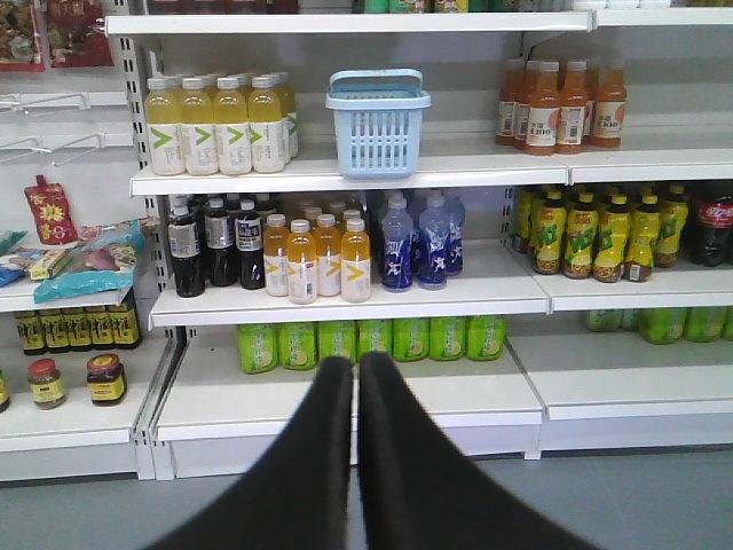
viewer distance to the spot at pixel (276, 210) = 1.30 meters
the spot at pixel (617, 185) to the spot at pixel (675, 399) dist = 0.52 meters
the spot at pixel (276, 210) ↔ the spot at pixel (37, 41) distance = 0.65 meters
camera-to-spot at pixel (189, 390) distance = 1.39 meters
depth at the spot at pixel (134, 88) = 1.37 meters
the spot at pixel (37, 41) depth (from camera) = 1.27 meters
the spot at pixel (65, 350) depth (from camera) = 1.54 meters
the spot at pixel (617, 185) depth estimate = 1.32 meters
